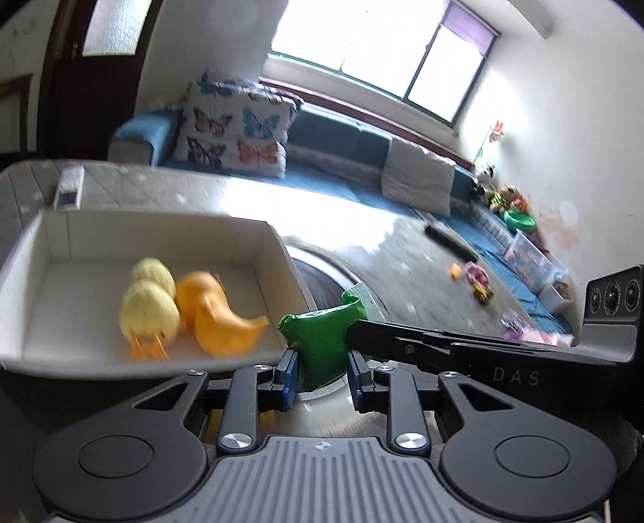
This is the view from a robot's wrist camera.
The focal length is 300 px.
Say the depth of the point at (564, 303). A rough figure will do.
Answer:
1.4 m
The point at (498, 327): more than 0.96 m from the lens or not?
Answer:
no
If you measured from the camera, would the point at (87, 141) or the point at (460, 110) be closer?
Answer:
the point at (87, 141)
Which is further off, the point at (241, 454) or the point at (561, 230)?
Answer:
the point at (561, 230)
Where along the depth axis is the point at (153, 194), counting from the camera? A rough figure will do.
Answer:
0.4 m
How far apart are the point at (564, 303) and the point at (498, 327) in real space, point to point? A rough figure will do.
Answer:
1.4 m
